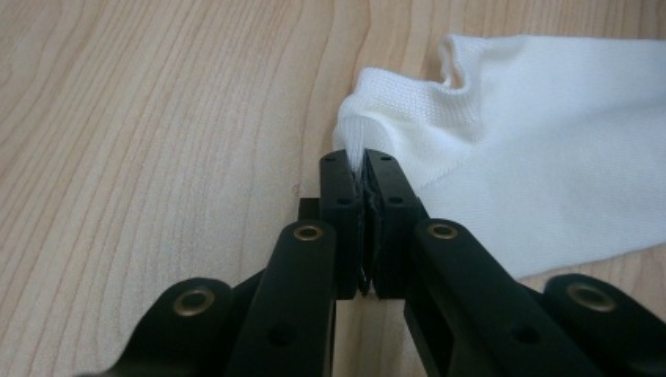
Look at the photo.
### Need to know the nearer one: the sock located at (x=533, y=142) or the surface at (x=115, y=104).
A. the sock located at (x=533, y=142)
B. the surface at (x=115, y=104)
A

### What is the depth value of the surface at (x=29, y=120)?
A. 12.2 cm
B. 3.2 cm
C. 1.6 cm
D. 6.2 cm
A

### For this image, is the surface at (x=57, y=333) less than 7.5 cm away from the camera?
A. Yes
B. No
B

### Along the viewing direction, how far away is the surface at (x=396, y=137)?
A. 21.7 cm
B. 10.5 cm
B

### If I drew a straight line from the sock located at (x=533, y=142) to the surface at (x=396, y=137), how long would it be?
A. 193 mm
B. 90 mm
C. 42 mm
C

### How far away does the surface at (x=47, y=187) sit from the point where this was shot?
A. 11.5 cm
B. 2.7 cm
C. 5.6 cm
A

